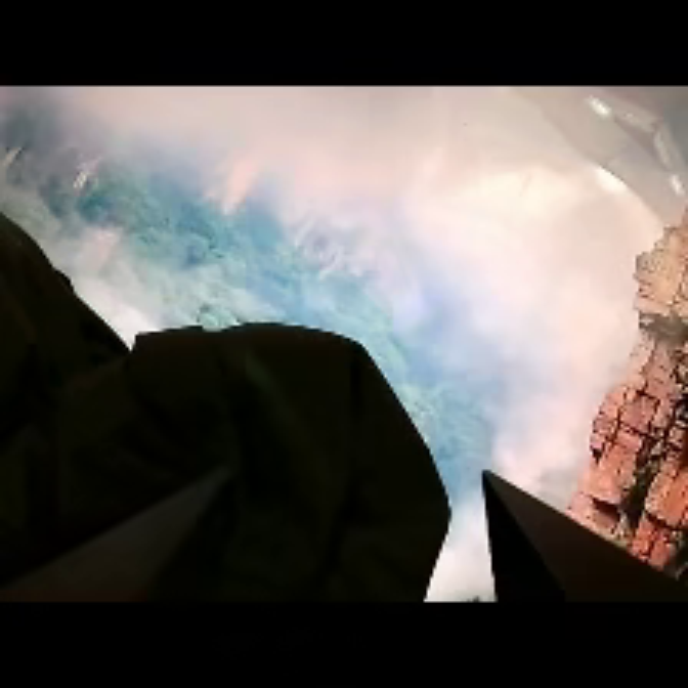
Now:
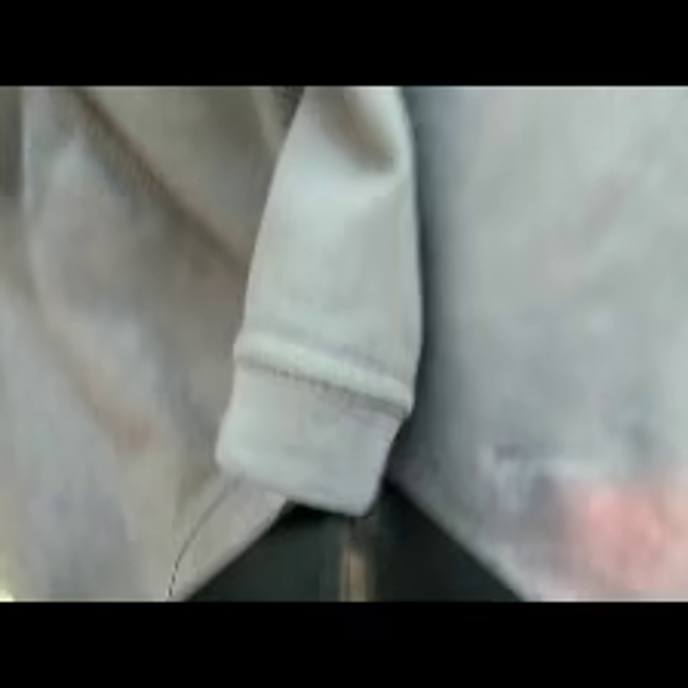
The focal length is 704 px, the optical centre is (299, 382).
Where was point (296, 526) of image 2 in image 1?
on the gripper
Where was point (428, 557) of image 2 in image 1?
on the gripper
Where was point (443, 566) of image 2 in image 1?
on the gripper
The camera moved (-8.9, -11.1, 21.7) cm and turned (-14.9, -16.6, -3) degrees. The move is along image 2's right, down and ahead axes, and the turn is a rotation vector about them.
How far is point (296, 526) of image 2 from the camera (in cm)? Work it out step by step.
Match in image 1: it moves with the camera, so can't triangulate
Depth by eye ≈ 13.0 cm
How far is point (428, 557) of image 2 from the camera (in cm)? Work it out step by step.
Match in image 1: it moves with the camera, so can't triangulate
Depth by eye ≈ 11.5 cm
